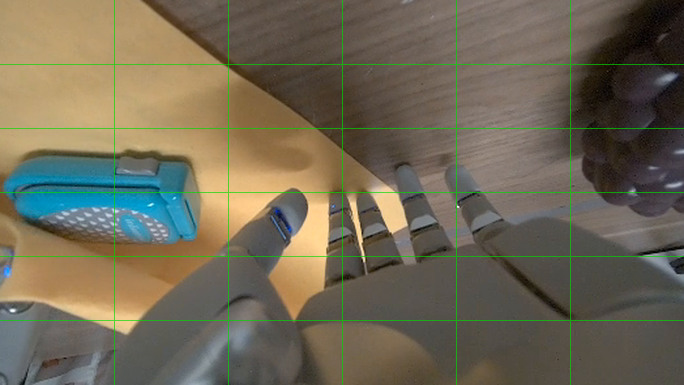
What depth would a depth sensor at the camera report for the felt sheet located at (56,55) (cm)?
10.0
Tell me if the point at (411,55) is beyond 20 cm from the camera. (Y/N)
N.
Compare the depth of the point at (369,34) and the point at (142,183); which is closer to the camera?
point at (369,34)
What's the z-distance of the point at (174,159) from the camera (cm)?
14.9
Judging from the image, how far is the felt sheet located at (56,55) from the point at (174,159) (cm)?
6.0
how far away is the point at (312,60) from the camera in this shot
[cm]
11.9
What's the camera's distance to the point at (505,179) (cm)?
21.0
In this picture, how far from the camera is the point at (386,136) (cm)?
16.1
